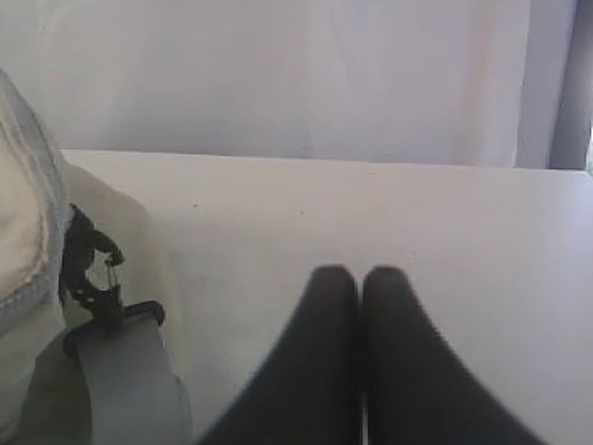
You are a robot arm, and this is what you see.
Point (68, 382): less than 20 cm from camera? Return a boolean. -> false
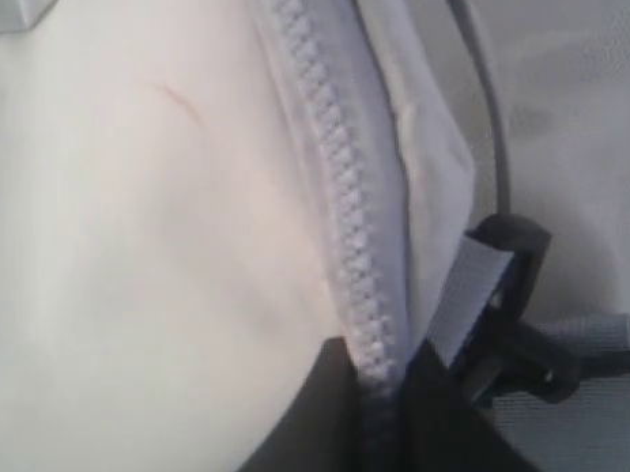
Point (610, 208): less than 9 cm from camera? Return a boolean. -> false
